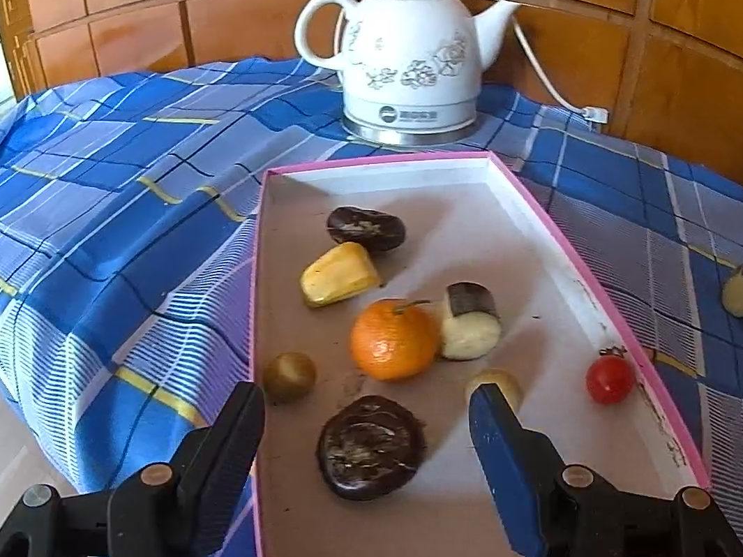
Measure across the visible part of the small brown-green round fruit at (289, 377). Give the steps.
Actual span ~ 2.3 cm
Opposite edges: (283, 353), (295, 401)
Span in pixels = sqrt((295 - 283)**2 + (401 - 353)**2) = 49 px
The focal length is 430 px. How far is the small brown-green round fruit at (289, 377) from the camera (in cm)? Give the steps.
Distance = focal length * actual span / span in pixels = 430 * 2.3 / 49 = 20.2 cm
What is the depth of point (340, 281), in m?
0.235
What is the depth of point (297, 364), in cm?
19.3
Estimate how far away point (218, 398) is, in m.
0.198
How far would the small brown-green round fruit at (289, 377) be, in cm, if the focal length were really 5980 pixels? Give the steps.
Distance = focal length * actual span / span in pixels = 5980 * 2.3 / 49 = 280.7 cm
